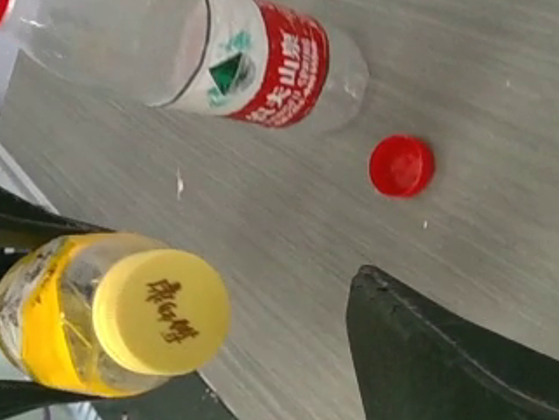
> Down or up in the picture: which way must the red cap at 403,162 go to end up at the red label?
Up.
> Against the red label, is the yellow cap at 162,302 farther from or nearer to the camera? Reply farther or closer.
Closer.
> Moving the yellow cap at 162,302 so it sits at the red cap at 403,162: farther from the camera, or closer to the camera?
Farther.
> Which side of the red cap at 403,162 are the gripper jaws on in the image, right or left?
Left.
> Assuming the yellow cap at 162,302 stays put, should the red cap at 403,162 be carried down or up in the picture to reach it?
Down.
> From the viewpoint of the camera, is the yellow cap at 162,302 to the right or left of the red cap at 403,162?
Left.
